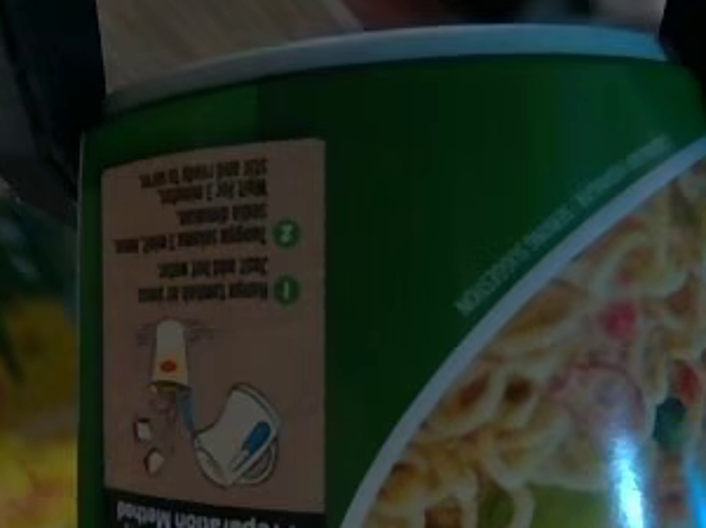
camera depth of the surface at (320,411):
71 mm
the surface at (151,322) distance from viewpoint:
78 mm
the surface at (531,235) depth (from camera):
73 mm
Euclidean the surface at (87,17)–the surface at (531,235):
49 mm
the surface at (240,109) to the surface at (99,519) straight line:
38 mm
